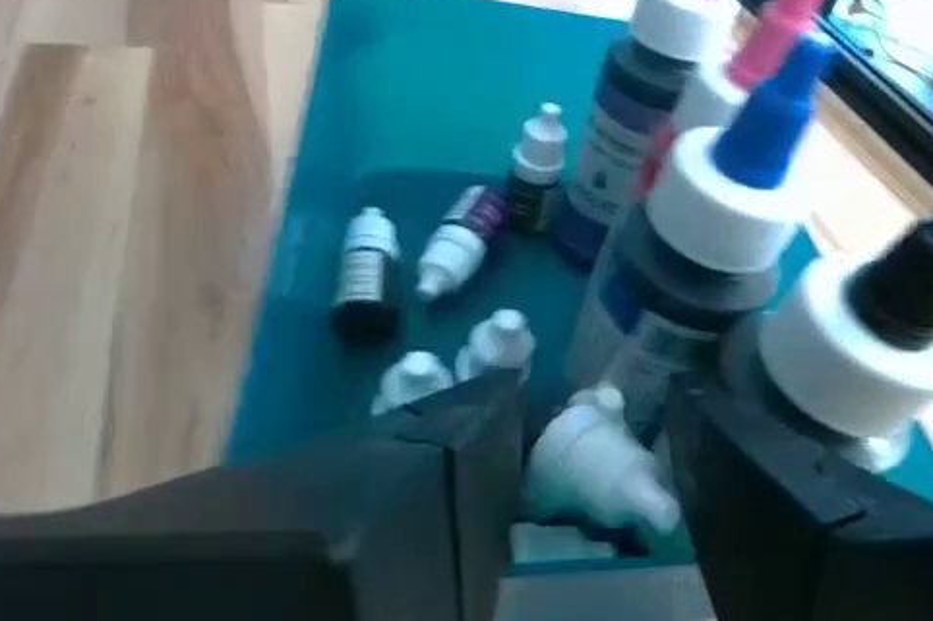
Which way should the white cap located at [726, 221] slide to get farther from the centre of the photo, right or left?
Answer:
right
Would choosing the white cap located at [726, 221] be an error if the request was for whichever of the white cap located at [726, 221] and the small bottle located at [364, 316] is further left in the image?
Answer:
yes
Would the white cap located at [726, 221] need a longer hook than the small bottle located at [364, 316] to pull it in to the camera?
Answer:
no
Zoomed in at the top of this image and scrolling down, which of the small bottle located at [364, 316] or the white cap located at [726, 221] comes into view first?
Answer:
the white cap
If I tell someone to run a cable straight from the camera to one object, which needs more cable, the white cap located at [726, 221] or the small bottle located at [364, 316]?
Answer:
the small bottle
